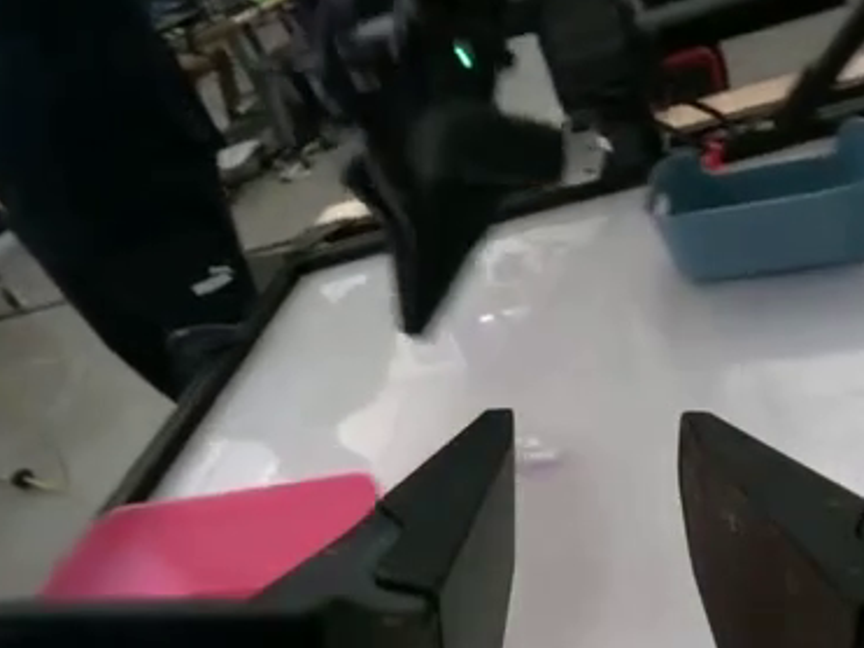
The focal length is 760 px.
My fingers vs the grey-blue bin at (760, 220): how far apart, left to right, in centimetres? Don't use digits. thirteen centimetres to the right
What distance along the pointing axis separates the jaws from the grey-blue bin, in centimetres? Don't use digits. thirty-seven centimetres
